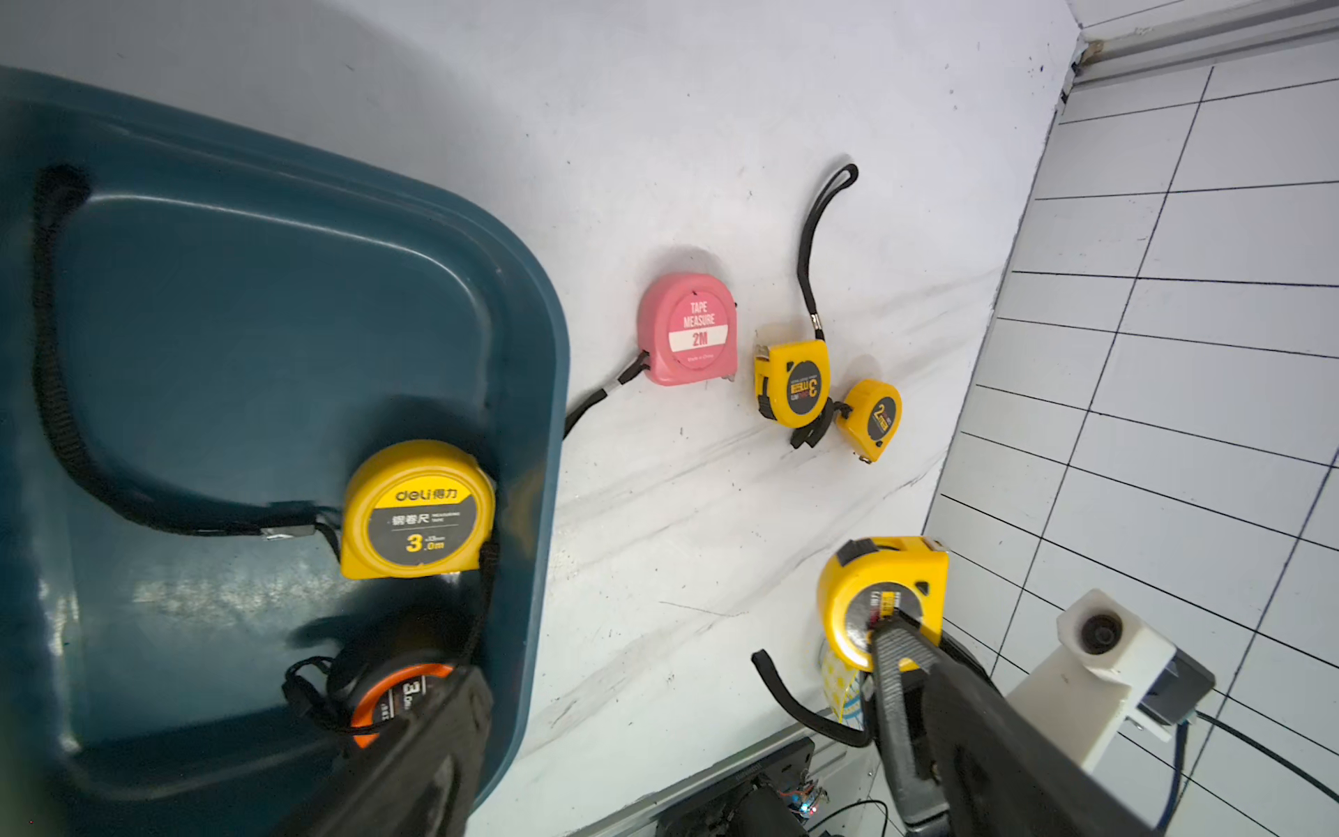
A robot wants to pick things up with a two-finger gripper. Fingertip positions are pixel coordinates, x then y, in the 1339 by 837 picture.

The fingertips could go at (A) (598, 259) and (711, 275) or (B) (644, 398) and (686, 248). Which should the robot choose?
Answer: B

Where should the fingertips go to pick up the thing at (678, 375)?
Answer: [[671, 398], [682, 252]]

